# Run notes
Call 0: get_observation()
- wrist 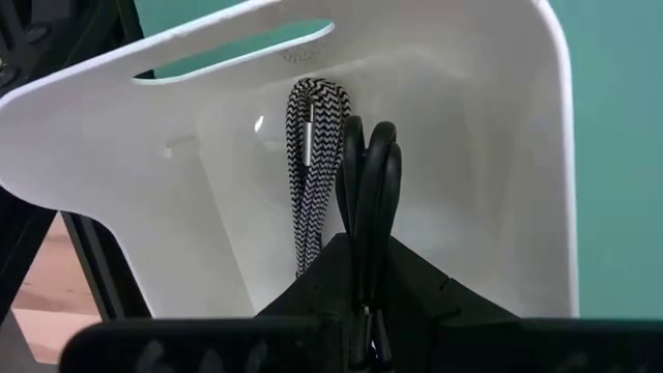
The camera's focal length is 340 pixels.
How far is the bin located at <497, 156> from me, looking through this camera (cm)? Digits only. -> 13.6
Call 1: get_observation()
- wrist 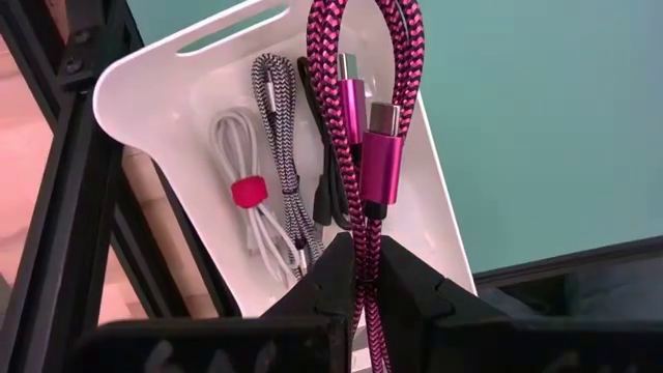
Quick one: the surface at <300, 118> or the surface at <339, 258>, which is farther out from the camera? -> surface at <300, 118>
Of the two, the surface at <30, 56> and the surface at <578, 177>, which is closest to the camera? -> surface at <30, 56>
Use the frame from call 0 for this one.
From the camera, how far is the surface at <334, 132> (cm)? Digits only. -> 13.3
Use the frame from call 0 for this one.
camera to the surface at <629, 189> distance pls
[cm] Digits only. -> 13.0
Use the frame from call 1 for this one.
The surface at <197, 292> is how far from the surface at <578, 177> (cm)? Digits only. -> 30.8
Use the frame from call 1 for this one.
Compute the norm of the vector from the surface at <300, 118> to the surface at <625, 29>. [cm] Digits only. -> 21.1
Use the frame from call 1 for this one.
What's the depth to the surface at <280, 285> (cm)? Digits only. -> 24.5
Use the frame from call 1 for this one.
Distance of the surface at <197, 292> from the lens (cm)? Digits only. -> 27.4
